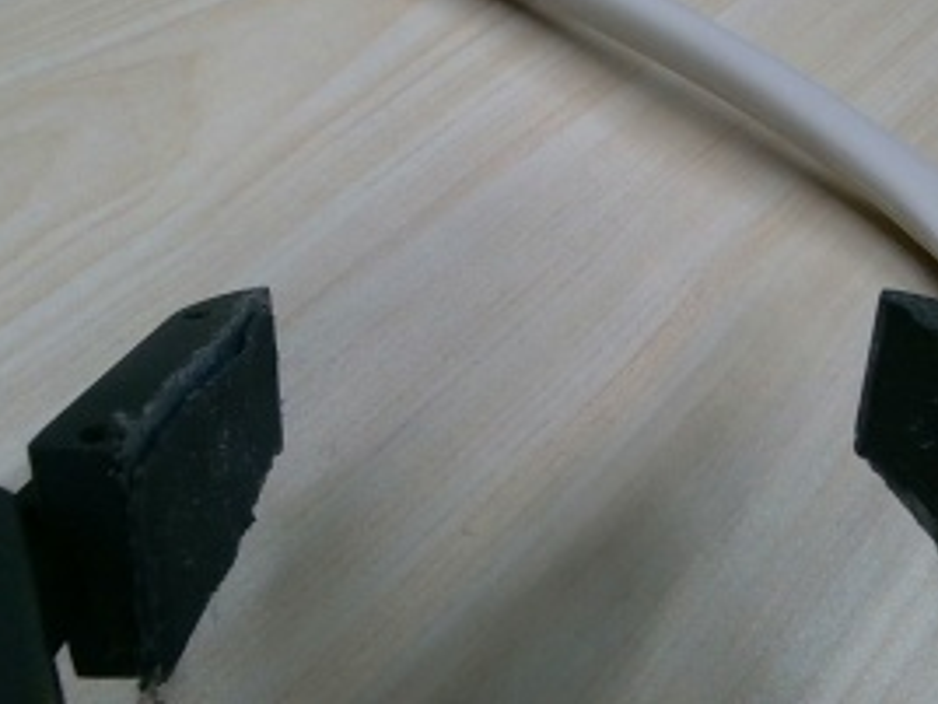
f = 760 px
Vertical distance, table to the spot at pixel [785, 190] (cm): 0
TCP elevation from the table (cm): 2
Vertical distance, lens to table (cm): 12
